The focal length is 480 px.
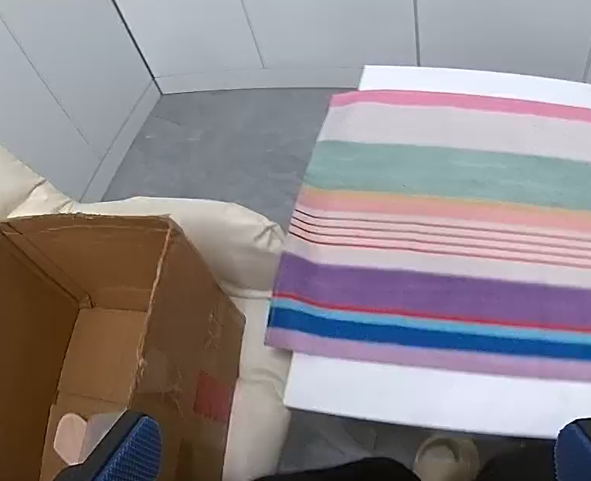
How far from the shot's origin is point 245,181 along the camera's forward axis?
127.4 cm

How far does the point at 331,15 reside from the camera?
117.6 cm

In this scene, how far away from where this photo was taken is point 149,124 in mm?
1534

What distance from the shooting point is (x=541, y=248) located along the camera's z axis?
0.50m

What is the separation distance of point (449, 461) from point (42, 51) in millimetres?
1332

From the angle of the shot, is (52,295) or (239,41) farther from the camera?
(239,41)

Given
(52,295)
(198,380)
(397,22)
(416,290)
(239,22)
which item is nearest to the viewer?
(198,380)

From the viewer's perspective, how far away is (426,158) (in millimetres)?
605

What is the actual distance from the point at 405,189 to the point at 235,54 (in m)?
1.00

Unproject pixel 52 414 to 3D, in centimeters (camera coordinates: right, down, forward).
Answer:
(-34.0, 22.7, 56.1)

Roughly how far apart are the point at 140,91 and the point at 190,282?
4.169 ft

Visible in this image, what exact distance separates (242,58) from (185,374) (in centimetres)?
119.1

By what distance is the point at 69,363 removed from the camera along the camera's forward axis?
1.974ft

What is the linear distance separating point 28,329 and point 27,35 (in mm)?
865

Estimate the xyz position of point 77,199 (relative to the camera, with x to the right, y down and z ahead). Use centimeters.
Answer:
(-64.3, -12.8, 129.5)

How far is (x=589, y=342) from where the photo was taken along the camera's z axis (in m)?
0.43

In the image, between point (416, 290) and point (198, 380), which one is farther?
point (416, 290)

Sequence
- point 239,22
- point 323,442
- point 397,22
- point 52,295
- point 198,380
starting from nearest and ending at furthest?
point 198,380, point 52,295, point 323,442, point 397,22, point 239,22

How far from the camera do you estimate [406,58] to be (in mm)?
1229

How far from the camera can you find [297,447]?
878 millimetres

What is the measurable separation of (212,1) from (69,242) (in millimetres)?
984

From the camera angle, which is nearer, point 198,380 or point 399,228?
point 198,380

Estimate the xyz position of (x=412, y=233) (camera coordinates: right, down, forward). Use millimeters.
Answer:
(137, -9, 548)
